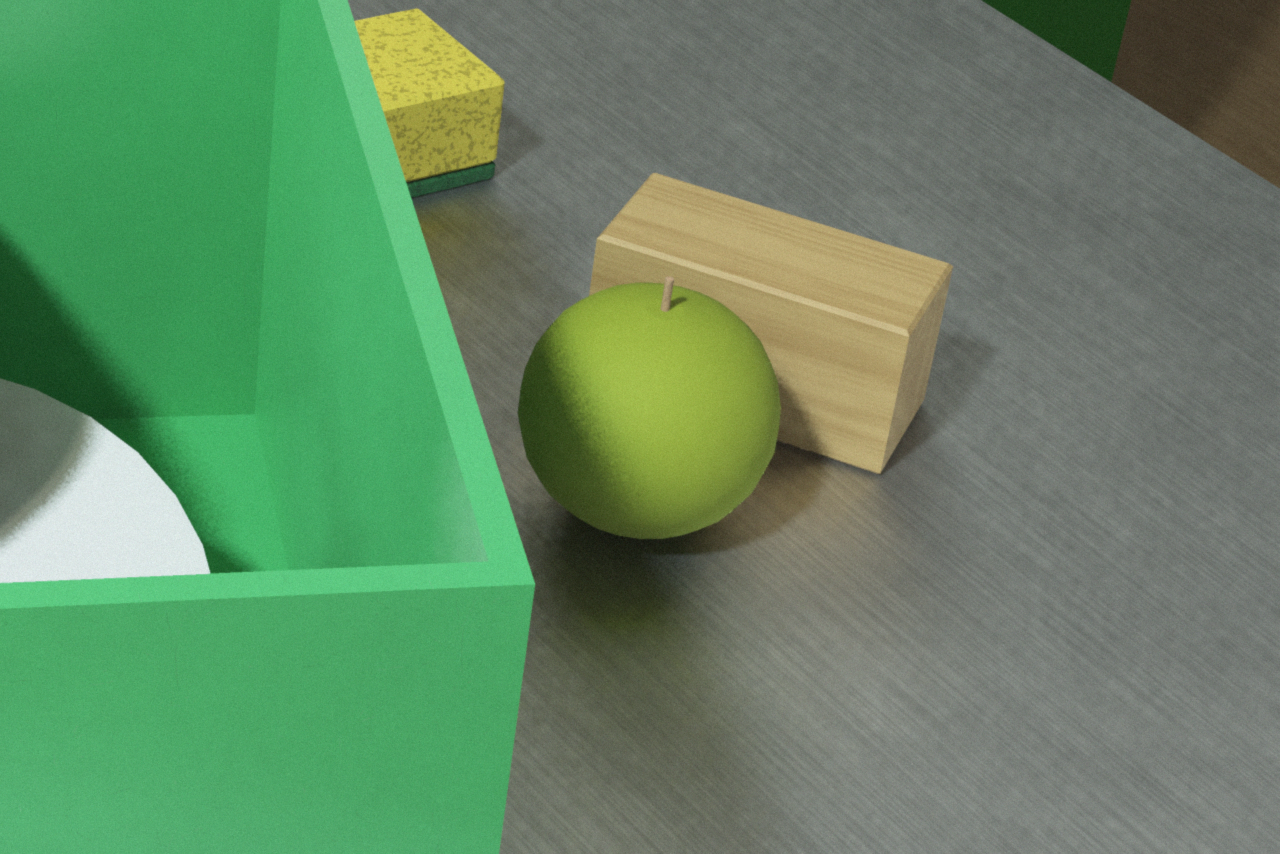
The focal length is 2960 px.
Estimate the distance between the camera and the block seen at 800,305. Report lengths in centimetres. Leave out the unit. Answer: 87.8
Camera distance of pixel 814,217? Report lengths in centimetres. Leave out the unit. Answer: 102.1
Looking at this photo, is pixel 131,765 or pixel 118,419 farther from where the picture was taken? Answer: pixel 118,419
What's the distance from my viewpoint to pixel 263,510? Report lengths in centimetres. Leave out the unit. Answer: 84.1
I'd like the distance from the camera to pixel 297,361. Report lengths in centimetres. Leave out the unit. Answer: 79.2
